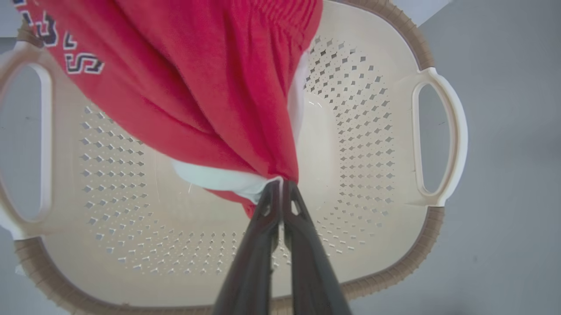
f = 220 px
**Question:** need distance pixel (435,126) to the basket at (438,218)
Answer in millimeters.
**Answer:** ~293 mm

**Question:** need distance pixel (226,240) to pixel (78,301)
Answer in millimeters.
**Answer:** ~140 mm

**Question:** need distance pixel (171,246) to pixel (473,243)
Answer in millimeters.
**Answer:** ~509 mm

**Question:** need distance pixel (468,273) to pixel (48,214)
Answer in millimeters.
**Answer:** ~597 mm

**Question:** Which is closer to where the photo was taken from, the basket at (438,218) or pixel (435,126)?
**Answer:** The basket at (438,218), by the look of it.

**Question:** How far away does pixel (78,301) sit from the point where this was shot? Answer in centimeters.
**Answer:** Close to 13.7 cm.

